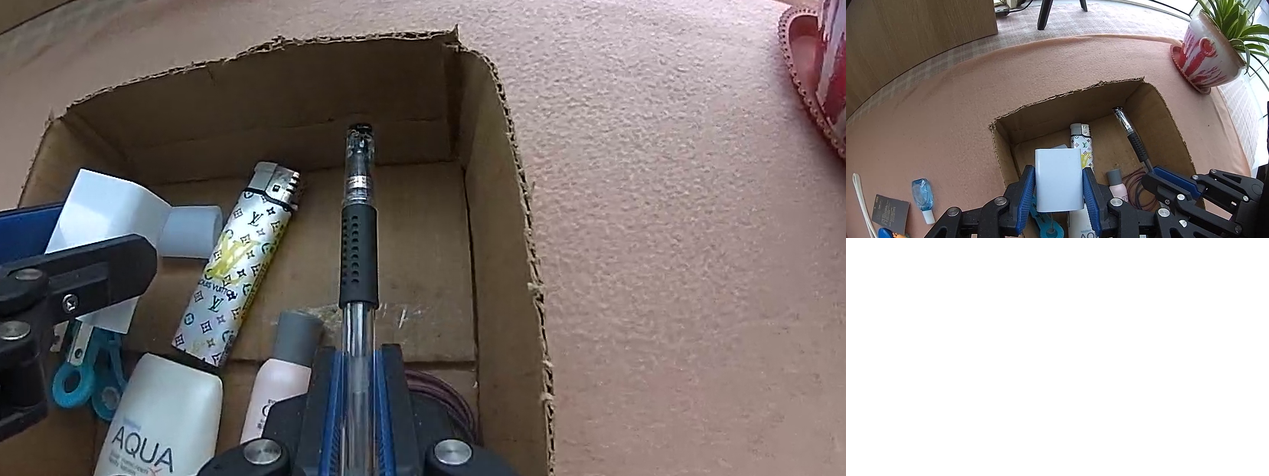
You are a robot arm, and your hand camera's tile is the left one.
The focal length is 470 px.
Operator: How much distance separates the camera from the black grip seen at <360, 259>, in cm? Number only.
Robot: 12.3
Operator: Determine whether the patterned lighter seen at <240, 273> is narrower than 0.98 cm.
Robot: No.
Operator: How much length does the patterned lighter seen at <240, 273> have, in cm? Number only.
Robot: 7.9
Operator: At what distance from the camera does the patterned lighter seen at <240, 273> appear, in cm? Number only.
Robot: 16.6
